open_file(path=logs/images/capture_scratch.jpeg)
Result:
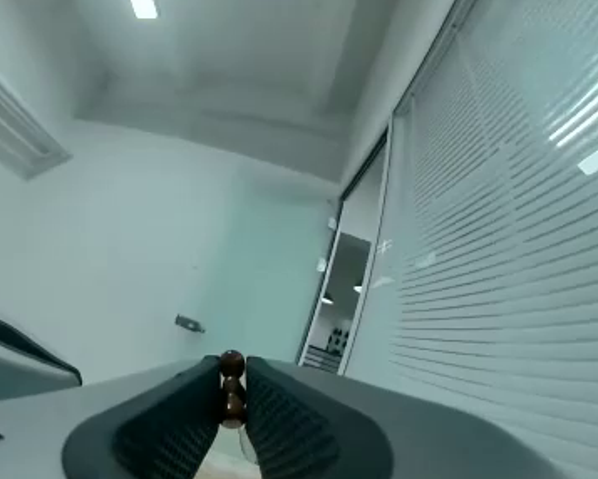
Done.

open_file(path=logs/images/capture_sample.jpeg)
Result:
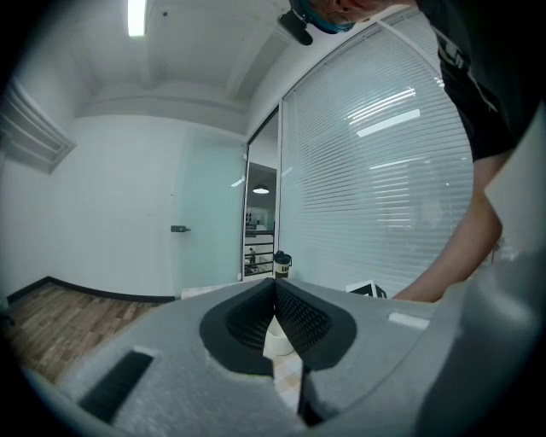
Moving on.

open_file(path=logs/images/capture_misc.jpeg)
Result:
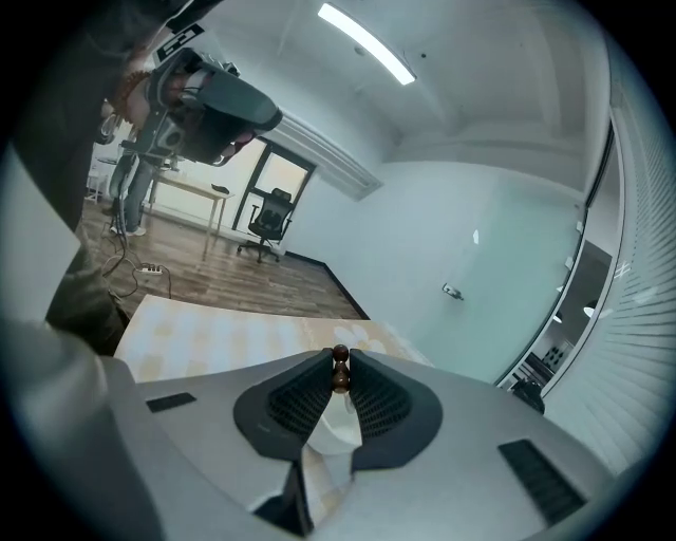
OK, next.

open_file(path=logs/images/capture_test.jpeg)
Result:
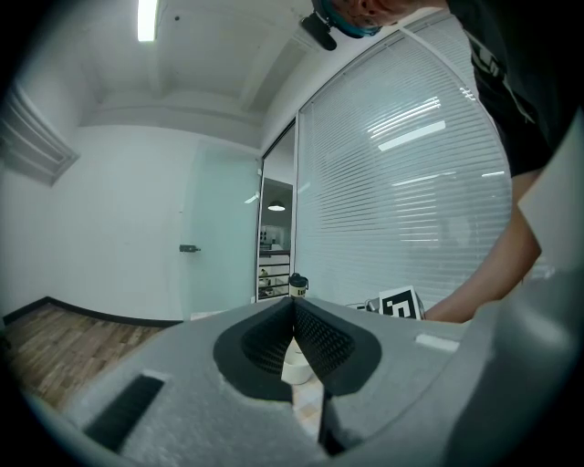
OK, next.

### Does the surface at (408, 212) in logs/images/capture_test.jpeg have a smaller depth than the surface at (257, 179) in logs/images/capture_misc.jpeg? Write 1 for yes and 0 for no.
1

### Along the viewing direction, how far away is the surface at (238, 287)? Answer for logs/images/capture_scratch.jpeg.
1.79 meters.

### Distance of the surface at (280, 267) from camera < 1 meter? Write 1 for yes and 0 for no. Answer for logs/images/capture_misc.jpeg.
0

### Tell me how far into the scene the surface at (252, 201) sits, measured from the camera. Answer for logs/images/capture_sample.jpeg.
1.98 meters.

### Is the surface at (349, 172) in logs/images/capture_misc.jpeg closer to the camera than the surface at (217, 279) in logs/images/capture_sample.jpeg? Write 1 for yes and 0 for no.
0

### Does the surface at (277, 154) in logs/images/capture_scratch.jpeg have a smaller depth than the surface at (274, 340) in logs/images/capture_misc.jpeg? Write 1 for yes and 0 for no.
0

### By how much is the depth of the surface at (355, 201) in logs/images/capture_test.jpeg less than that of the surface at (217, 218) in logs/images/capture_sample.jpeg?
0.95 meters.

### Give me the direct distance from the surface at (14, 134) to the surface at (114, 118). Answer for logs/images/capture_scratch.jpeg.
1.14 meters.

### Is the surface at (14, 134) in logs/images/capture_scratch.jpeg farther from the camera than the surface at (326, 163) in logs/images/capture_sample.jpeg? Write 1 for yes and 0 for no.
1

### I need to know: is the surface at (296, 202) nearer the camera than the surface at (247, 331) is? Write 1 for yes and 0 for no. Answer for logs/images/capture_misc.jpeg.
0

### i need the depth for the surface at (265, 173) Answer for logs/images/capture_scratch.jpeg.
2.12 meters.

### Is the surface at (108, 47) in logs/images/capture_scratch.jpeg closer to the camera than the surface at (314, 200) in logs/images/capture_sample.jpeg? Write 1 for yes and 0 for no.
0

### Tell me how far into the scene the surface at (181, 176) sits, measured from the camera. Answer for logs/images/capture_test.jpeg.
1.29 meters.

